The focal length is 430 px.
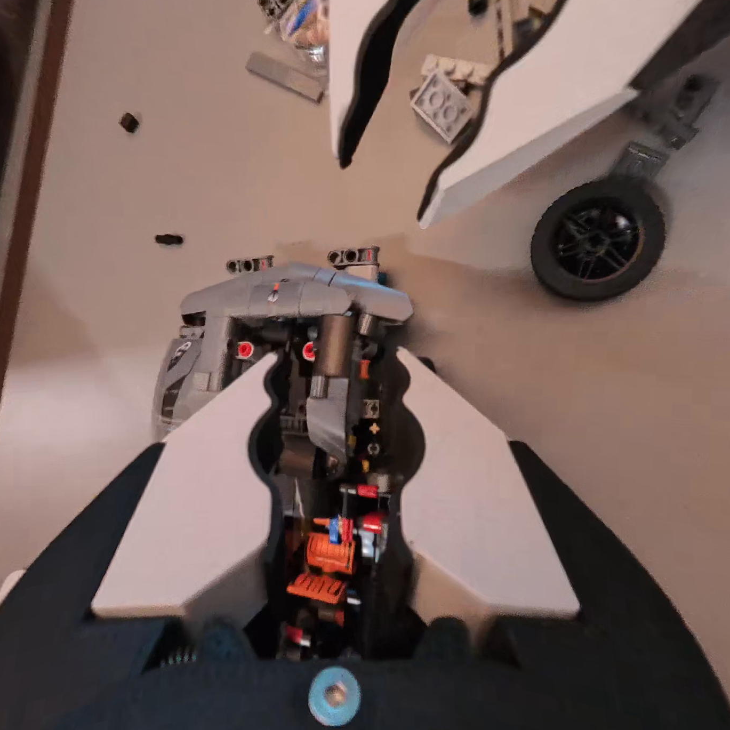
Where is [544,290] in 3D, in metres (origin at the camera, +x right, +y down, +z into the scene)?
(0.074, -0.030, 0.187)

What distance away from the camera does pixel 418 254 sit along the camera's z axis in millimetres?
203

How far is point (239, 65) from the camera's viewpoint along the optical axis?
0.235m

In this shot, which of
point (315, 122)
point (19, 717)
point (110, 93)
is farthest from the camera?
point (110, 93)

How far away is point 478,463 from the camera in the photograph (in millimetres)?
88

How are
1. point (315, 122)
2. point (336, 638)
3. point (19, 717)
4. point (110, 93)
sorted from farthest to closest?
point (110, 93)
point (315, 122)
point (336, 638)
point (19, 717)

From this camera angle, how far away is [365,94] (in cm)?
11.8

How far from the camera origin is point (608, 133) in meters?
0.183

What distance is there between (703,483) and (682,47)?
0.151 metres

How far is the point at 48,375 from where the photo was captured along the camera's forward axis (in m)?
0.273

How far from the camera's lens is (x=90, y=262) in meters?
0.264

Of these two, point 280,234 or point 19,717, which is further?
point 280,234

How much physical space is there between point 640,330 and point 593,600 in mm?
143

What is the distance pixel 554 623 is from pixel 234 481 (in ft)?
0.189

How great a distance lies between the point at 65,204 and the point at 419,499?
0.307 metres

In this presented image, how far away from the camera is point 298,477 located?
6.72 inches

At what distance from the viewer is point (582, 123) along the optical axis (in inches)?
3.90

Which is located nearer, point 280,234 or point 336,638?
point 336,638

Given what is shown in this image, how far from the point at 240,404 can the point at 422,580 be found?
59mm

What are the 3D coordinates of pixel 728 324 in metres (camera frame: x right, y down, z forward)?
(0.132, -0.014, 0.168)

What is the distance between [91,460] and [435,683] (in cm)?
28.3

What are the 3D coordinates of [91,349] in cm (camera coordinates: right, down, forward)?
(-17.4, -0.9, 26.2)
